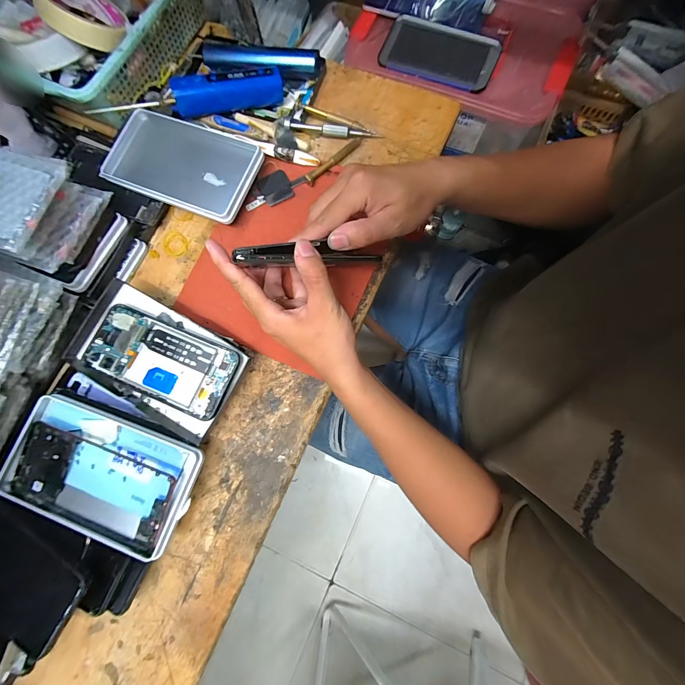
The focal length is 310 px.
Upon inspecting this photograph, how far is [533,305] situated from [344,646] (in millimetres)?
1052

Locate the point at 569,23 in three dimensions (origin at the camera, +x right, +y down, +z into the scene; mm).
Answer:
(321, -451, 432)

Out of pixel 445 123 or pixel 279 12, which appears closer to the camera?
pixel 445 123

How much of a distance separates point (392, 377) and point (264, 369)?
257mm

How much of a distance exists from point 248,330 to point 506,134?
1.596 ft

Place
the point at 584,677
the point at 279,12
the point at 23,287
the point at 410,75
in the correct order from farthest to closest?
the point at 279,12 → the point at 410,75 → the point at 23,287 → the point at 584,677

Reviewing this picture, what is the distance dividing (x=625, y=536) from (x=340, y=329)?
237 mm

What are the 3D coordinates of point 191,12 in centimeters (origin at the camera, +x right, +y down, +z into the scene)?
(-20.1, -44.0, 40.7)

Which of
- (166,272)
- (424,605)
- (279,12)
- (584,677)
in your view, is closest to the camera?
(584,677)

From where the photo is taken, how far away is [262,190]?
379mm

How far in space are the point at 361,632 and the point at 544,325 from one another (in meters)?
1.00

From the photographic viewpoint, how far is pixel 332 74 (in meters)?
0.42

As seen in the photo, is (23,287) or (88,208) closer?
(23,287)

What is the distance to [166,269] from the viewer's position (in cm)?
37.5

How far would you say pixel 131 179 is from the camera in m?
0.36

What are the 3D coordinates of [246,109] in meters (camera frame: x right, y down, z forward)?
(-0.124, -0.299, 0.392)

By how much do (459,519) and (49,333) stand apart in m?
0.45

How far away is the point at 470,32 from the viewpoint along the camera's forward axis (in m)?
0.43

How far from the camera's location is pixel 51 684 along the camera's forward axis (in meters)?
0.29

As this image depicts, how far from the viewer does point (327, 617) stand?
870 mm

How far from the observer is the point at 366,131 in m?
0.39

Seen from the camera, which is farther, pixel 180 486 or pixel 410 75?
pixel 410 75

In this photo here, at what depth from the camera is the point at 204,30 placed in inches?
16.71
